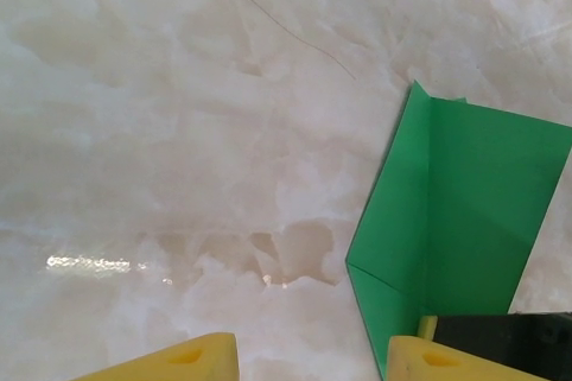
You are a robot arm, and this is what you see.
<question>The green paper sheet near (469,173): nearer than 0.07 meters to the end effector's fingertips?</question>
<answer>no</answer>
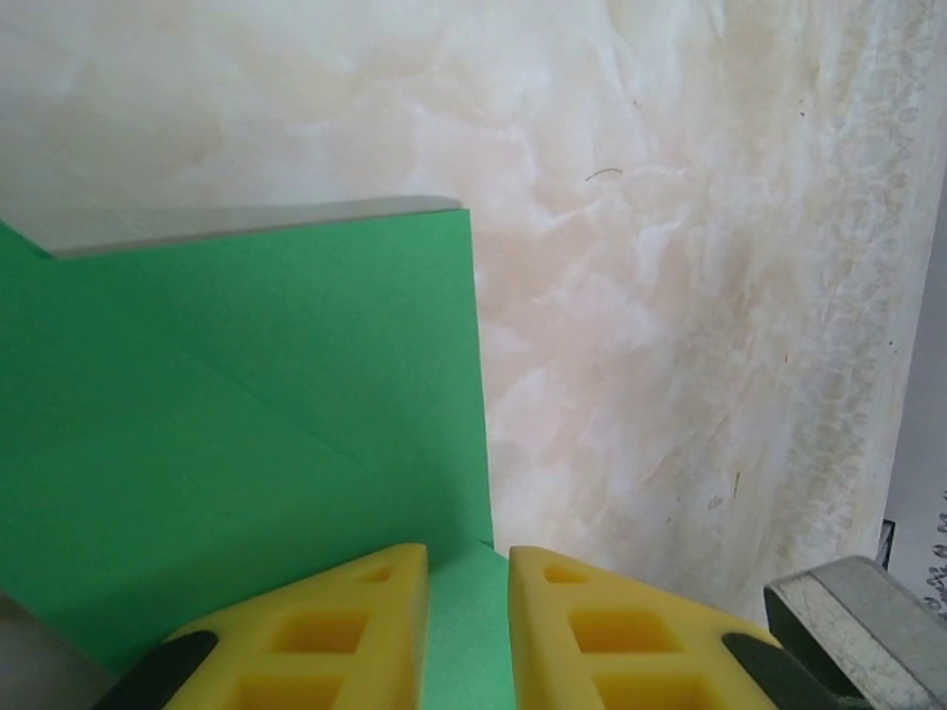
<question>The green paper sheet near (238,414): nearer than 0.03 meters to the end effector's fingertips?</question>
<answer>no</answer>
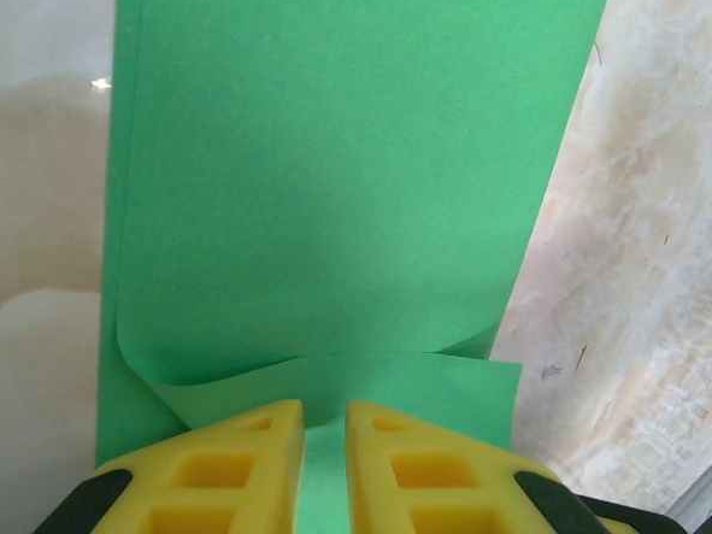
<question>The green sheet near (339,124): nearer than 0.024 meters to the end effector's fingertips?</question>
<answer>no</answer>
